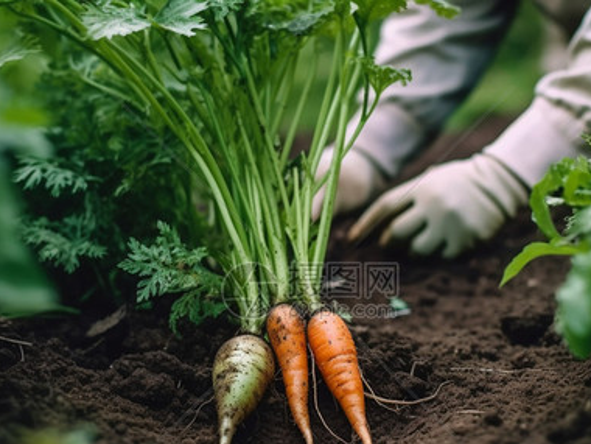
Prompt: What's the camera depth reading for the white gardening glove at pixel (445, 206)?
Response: 111 centimeters

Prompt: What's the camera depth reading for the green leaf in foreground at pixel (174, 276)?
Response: 90 centimeters

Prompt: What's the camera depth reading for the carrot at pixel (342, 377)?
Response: 90 centimeters

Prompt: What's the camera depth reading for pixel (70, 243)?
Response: 95 centimeters

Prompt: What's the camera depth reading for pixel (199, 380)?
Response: 91 centimeters

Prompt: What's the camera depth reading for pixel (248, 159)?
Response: 98 centimeters

